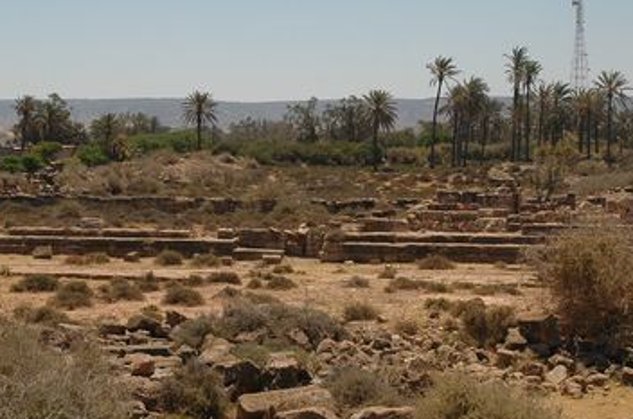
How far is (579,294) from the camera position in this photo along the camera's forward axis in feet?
48.2

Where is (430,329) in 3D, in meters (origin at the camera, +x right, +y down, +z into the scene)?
(1.92, 2.03, 16.01)

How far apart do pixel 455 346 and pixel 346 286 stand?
21.7 feet

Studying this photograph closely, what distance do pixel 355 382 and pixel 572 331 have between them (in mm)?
4935

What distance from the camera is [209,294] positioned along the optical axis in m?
20.3

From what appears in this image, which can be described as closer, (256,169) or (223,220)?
(223,220)

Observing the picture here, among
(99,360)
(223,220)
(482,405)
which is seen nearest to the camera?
(482,405)

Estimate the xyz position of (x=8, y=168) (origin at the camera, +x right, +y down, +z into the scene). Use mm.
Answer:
(-19058, -2545, 56943)

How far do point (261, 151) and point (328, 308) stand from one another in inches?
2062

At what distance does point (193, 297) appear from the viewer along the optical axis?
18829mm

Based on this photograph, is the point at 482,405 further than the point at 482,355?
No

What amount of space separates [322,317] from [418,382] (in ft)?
11.2

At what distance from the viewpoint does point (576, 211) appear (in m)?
31.8

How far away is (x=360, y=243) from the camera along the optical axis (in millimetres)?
26401

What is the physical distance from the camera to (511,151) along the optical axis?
78.7 m

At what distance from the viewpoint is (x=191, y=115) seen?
7269cm

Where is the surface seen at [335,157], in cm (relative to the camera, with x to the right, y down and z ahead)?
(142, -397, 7129)

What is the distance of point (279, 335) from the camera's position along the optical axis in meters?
14.3

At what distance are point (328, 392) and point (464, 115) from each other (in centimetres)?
6641

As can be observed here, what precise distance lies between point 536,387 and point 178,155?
49.7m

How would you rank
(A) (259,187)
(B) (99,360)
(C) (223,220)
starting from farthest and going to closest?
(A) (259,187) → (C) (223,220) → (B) (99,360)

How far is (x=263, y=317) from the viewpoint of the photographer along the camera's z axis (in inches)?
585
